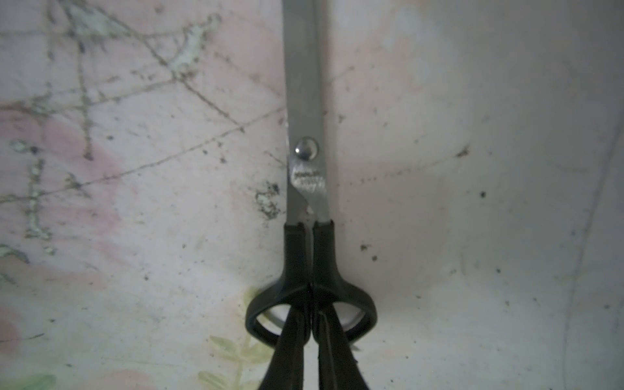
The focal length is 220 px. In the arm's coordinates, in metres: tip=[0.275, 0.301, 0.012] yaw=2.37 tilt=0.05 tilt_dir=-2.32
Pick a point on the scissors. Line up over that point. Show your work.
Scissors: at (310, 286)
Spot straight below the gripper: (310, 315)
Offset right in the picture ≈ 0.000 m
Offset up in the picture ≈ 0.017 m
Picture right, in the arm's axes = (cos(yaw), sin(yaw)) = (cos(2.37), sin(2.37)) = (-0.717, 0.697)
Picture up, in the arm's axes = (-sin(yaw), cos(yaw)) = (-0.697, -0.717)
Move = offset right × picture right + offset up × picture up = 0.000 × (-0.717, 0.697) + 0.017 × (-0.697, -0.717) = (-0.012, -0.012) m
Target = tip + move = (0.275, 0.301) + (-0.012, -0.012) = (0.263, 0.289) m
Distance to move = √((-0.012)² + (-0.012)²) = 0.017 m
Lined up already (within 0.02 m)? 0.017 < 0.02, so yes
